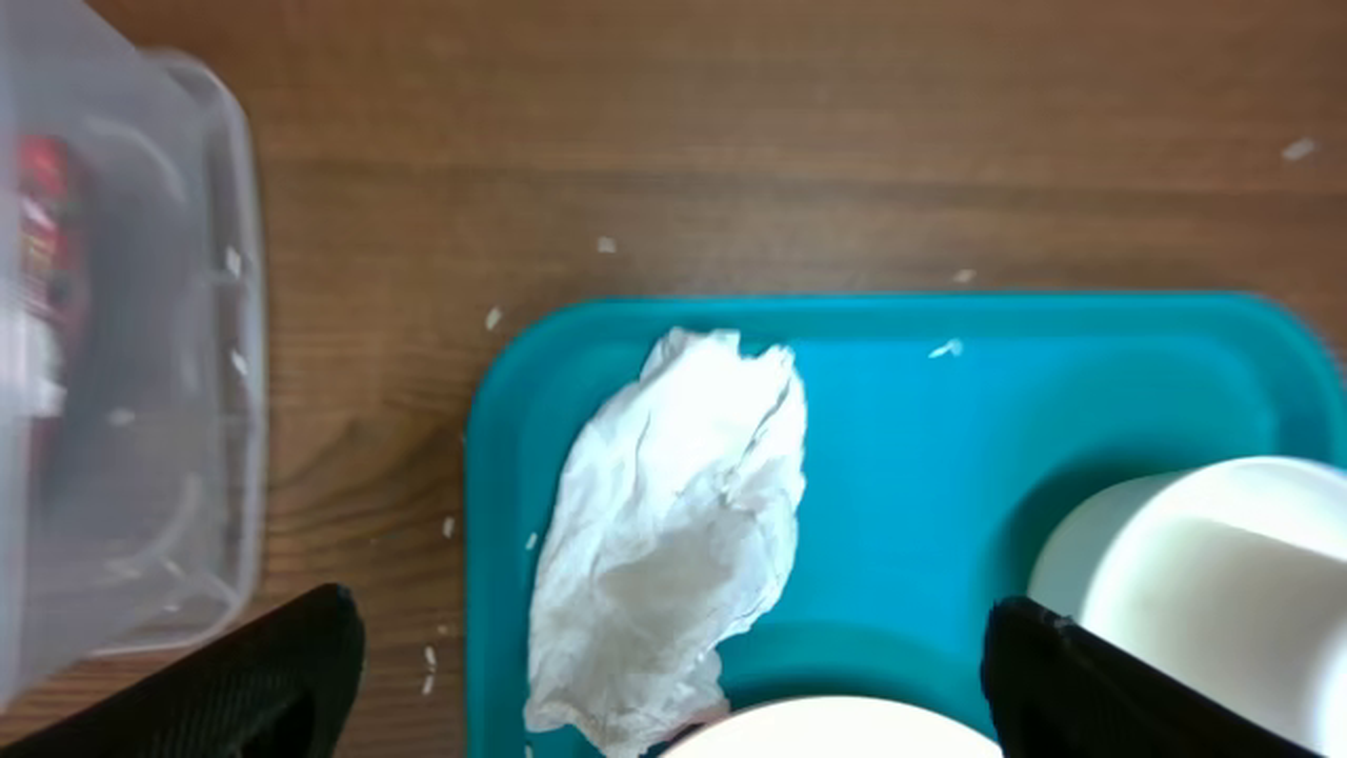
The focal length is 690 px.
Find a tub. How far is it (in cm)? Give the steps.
Position in the image: (211, 316)
Opposite edges: (133, 47), (133, 651)
Apparent span = 651 - 47 = 604 px
True span: about 19.8 cm
Distance = focal length * true span / apparent span = 690 * 19.8 / 604 = 22.6 cm
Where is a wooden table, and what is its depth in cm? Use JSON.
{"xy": [735, 146], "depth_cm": 24.3}
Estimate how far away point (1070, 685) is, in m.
0.076
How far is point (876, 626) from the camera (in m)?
0.237
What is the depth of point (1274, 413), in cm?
24.7
